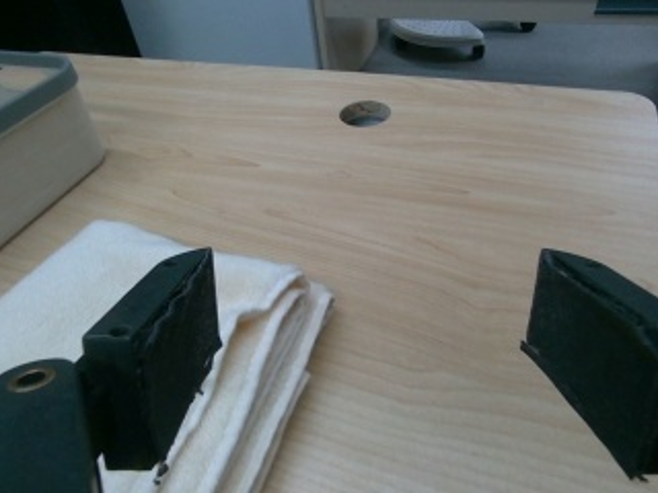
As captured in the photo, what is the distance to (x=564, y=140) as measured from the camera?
1.190 ft

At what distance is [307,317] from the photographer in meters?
0.237

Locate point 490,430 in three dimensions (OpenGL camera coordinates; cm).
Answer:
(7.6, -8.7, -20.8)

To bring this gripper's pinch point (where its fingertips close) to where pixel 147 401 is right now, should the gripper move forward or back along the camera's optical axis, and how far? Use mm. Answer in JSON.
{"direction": "back", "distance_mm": 46}

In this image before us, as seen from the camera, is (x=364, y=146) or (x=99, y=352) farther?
(x=364, y=146)

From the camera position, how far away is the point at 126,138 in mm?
446

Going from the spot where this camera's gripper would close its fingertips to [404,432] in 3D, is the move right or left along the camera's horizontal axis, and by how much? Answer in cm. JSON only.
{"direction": "right", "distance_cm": 2.6}

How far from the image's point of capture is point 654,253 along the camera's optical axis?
0.890ft

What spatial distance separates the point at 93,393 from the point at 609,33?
227.4 centimetres

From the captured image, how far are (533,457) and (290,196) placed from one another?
0.776 feet

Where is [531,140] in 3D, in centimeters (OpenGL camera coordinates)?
(16.8, 8.8, -36.8)

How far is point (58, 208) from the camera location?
1.233 ft

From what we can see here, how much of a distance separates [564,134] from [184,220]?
0.318 m

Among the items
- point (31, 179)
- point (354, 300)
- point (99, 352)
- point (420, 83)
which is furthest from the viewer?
point (420, 83)

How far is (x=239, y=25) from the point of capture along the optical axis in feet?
4.882

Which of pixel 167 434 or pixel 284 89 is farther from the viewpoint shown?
pixel 284 89

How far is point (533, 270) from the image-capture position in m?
0.273

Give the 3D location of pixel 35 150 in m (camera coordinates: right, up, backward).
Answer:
(-0.228, 0.075, -0.349)

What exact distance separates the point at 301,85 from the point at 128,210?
234mm

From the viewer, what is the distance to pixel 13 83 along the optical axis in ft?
1.430

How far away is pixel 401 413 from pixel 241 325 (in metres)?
0.090

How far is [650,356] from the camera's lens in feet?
0.206

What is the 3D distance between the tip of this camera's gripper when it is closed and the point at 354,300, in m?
0.161

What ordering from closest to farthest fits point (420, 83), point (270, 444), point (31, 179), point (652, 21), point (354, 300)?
point (270, 444) < point (354, 300) < point (31, 179) < point (420, 83) < point (652, 21)

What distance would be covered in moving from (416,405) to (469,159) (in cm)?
21.6

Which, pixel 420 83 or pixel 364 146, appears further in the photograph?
pixel 420 83

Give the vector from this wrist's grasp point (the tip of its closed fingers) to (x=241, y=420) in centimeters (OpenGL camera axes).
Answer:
(-4.7, -6.8, -7.8)
